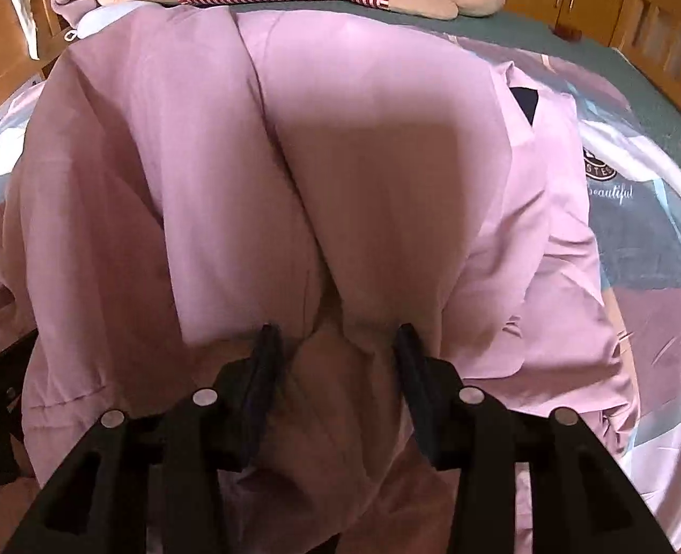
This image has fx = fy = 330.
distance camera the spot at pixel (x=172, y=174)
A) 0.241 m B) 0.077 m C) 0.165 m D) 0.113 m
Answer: D)
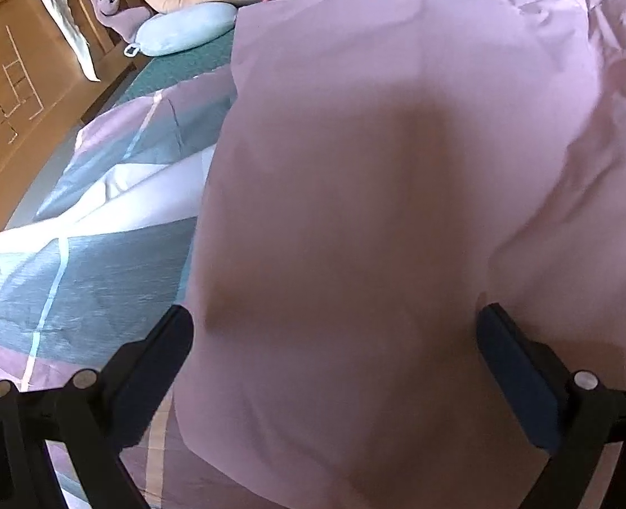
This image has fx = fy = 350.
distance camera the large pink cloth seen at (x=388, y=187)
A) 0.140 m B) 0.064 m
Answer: A)
